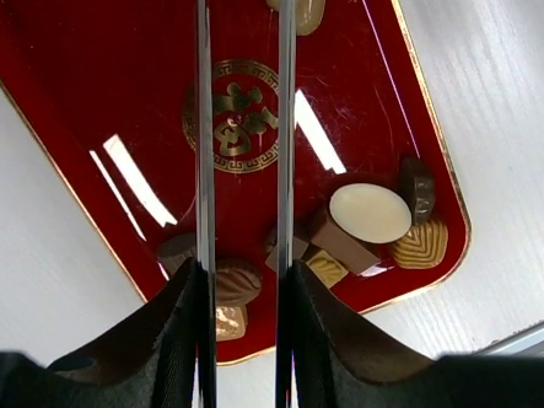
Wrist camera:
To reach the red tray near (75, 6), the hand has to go left.
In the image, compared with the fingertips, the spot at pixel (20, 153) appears higher.
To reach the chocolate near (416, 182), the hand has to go right.
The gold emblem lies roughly 10.9 centimetres from the fingertips.
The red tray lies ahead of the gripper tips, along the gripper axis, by 12.5 centimetres.
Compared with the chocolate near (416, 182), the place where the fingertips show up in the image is lower.
